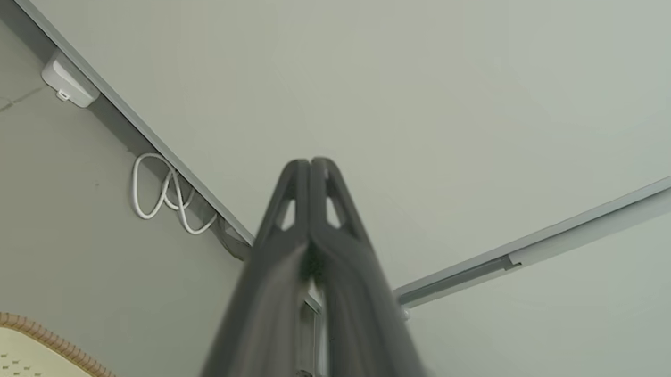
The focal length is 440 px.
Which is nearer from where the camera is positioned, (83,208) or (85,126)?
(83,208)

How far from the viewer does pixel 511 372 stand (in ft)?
3.66

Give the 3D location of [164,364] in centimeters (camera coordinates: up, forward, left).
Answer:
(-26.9, 68.4, 26.1)

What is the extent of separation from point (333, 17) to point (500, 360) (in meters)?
0.90

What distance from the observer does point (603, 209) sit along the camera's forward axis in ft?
2.74

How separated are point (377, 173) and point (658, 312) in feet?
2.33

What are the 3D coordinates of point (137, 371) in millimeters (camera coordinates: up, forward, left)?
(-261, 639, 283)

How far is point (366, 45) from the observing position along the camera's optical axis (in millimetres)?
664

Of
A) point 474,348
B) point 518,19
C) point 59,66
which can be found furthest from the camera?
point 474,348

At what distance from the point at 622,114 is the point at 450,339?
618 mm

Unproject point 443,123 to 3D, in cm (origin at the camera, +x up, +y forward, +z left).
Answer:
(11.2, 73.9, -18.5)

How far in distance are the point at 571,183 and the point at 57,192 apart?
2.828 ft

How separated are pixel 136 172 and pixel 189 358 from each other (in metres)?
0.34

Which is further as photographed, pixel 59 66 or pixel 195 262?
pixel 195 262

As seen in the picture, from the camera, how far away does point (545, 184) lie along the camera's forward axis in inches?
31.72

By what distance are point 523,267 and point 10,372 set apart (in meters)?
0.86

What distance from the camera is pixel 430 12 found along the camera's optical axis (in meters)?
0.63

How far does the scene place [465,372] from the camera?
1.12 meters

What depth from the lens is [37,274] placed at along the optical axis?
567 millimetres

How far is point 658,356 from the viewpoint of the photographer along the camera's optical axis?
1.06 metres

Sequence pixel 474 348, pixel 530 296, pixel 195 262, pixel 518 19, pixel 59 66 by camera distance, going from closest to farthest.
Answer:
pixel 518 19
pixel 59 66
pixel 195 262
pixel 530 296
pixel 474 348

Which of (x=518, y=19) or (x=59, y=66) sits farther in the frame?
(x=59, y=66)

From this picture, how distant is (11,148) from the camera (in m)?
0.60
